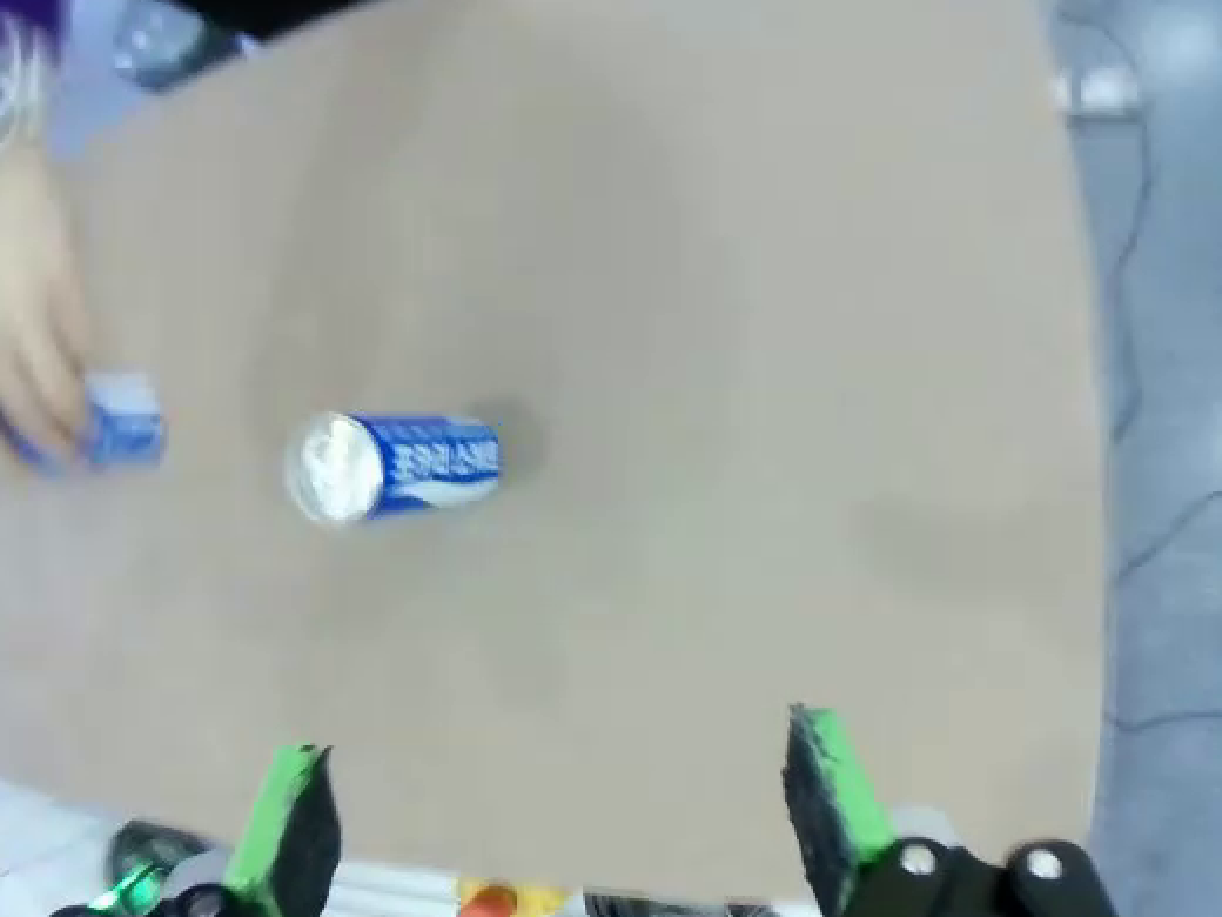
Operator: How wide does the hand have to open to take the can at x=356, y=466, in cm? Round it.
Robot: 5
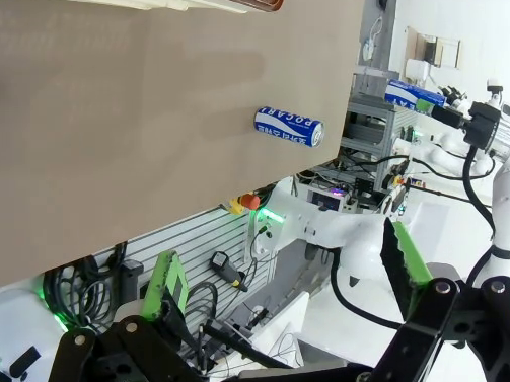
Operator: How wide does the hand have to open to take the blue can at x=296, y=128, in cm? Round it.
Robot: 5
